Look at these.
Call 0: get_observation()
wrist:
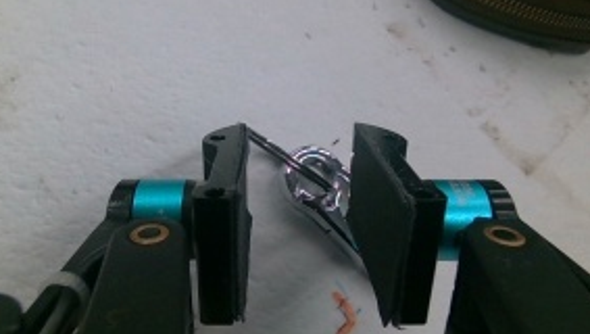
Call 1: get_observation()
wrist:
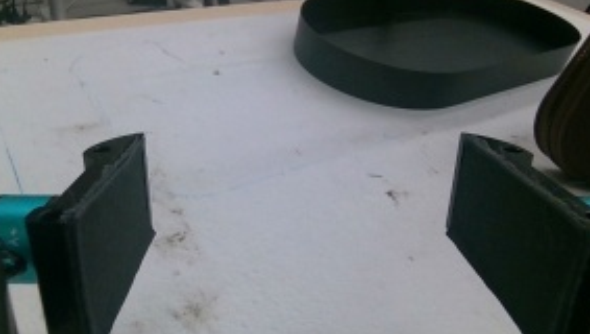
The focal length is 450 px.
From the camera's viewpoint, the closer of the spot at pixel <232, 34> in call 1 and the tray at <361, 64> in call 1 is the tray at <361, 64> in call 1.
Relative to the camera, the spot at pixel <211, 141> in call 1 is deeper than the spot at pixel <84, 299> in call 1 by 19.3 cm.
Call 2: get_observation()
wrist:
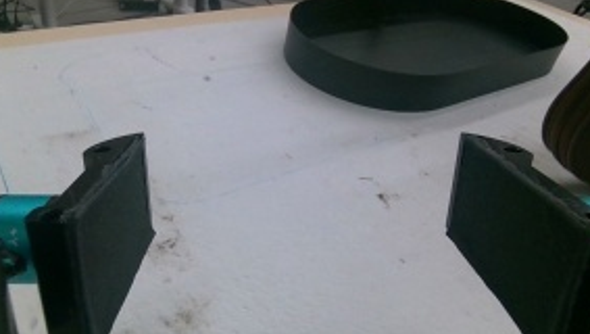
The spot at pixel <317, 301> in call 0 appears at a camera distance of 11.6 cm.
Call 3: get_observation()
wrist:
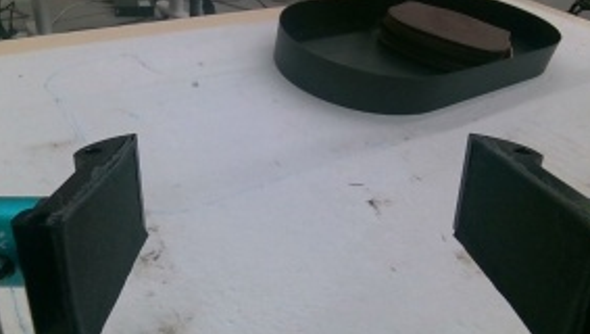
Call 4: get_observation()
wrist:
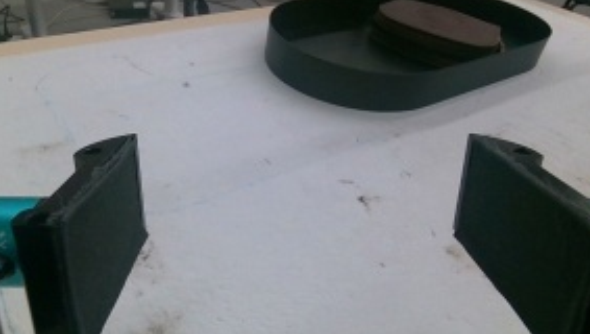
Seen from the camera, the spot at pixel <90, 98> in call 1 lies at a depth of 27.4 cm.
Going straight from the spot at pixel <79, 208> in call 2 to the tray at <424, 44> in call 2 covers 42.9 cm.
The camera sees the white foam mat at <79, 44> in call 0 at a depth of 12.7 cm.
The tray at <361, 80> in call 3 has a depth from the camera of 30.9 cm.
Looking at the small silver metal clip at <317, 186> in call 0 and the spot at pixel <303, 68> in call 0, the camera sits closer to the small silver metal clip at <317, 186> in call 0.
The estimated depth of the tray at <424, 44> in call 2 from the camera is 44.8 cm.
